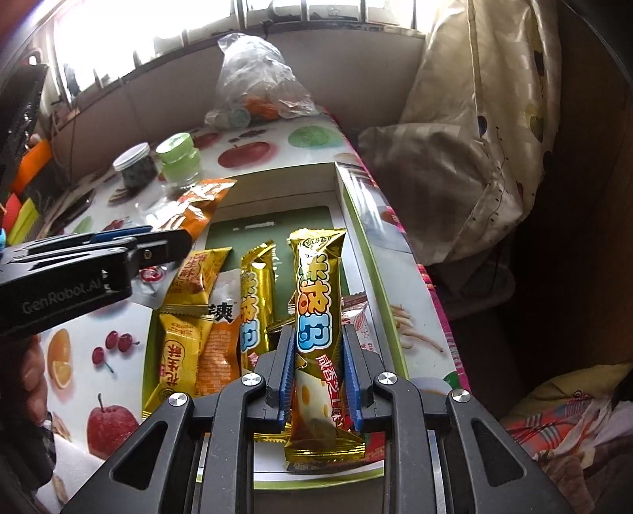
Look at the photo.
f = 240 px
> The surface at x=465, y=154 and the gold snack bar at x=317, y=301: which is further from the camera?
It would be the surface at x=465, y=154.
> Compute the depth of the surface at x=198, y=177 in camera coordinates. Measure in m.
0.298 metres or so.
> Pick the farther one: the surface at x=276, y=365 or the surface at x=194, y=412.
The farther one is the surface at x=276, y=365.
> what's the real distance the gold snack bar at x=317, y=301 to the surface at x=276, y=365
Measure in m.
0.039 metres or so.
